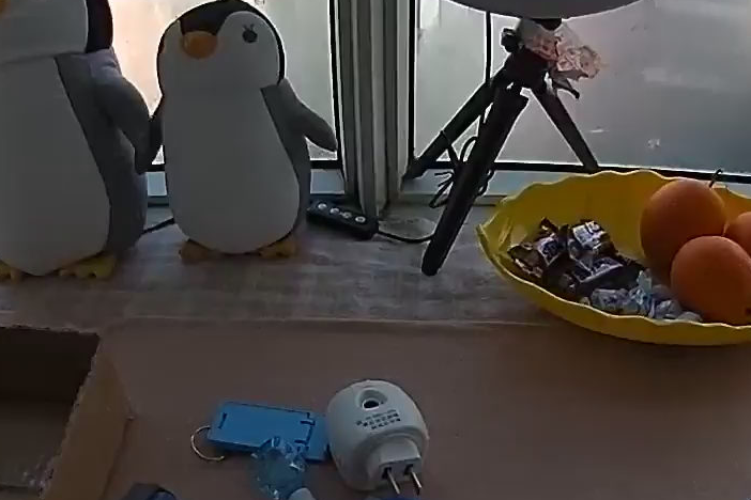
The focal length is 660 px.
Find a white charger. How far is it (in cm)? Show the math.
Position in the image: (376, 427)
Edges: (328, 434), (427, 437)
Apparent size = √((427 − 328)² + (437 − 434)²) = 99 px
True size ≈ 5.3 cm
Distance from the camera = focal length × true size ÷ apparent size = 660 × 5.3 ÷ 99 = 35.3 cm
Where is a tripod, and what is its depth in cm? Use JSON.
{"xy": [500, 99], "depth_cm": 48.2}
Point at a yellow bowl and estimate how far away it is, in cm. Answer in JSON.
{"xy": [613, 197], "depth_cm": 56.3}
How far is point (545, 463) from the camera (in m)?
0.381
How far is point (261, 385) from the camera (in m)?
0.423
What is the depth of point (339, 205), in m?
0.599
